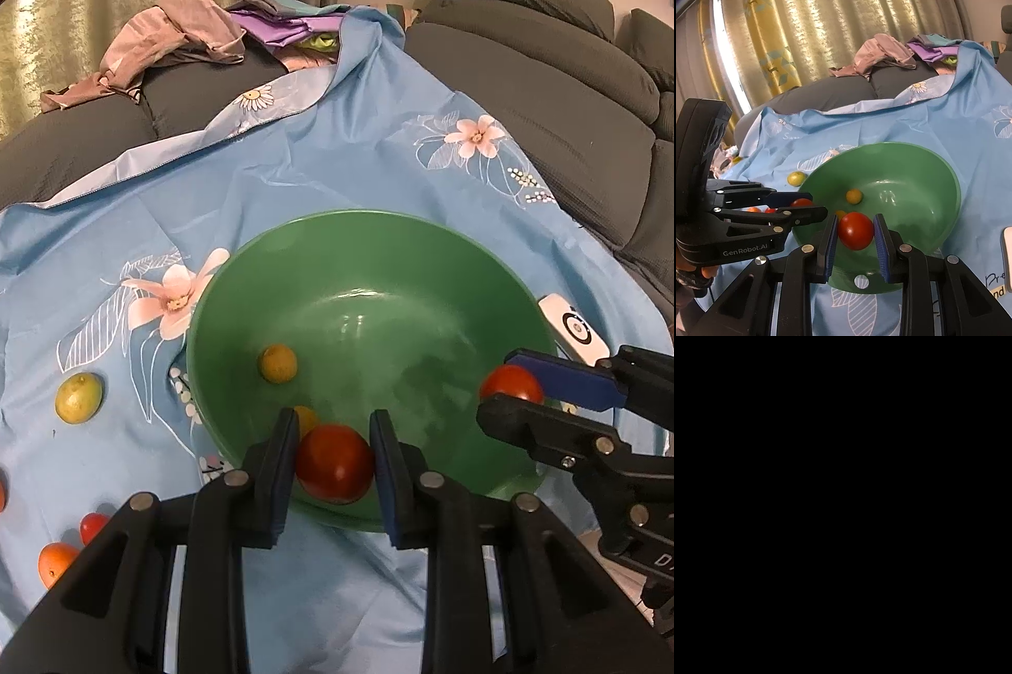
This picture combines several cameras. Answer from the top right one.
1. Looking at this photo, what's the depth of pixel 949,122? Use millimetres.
406 mm
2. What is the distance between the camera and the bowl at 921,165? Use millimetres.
217 mm
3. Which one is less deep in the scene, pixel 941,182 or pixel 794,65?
pixel 941,182
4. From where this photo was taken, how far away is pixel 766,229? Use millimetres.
95 mm
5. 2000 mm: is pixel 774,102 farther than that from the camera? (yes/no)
no
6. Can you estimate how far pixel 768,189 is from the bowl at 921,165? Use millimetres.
209 mm
